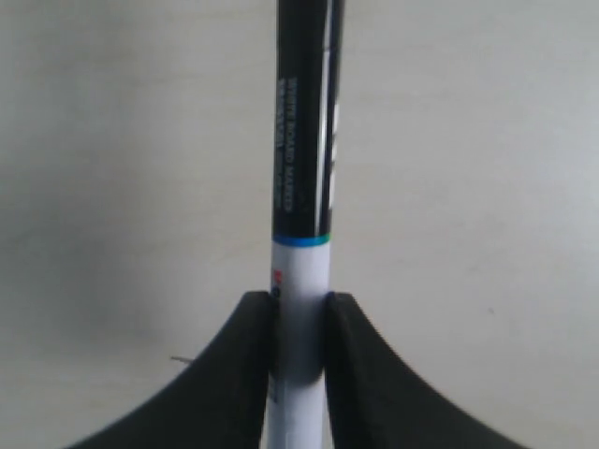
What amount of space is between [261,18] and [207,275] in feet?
0.281

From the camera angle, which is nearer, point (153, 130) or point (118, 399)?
point (153, 130)

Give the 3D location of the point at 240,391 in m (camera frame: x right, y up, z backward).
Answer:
(-0.009, -0.030, -0.073)

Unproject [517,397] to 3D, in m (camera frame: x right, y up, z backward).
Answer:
(0.089, -0.079, -0.190)

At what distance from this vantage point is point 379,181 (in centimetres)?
15.8

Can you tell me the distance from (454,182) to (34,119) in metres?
0.137

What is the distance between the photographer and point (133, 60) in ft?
0.454

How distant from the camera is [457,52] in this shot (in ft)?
0.492

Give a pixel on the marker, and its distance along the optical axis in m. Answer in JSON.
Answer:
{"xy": [304, 187], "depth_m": 0.099}

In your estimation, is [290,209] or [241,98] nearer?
[290,209]

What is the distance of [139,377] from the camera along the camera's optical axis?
0.547 feet

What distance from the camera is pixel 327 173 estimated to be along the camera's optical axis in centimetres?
10.2

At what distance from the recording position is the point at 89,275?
0.154 meters

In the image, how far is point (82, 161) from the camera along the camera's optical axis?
0.473 ft

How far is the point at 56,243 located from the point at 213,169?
0.183 feet

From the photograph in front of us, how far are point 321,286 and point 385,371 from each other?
31mm

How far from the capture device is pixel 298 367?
0.354 ft

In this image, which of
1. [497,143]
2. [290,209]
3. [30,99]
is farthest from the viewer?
[497,143]
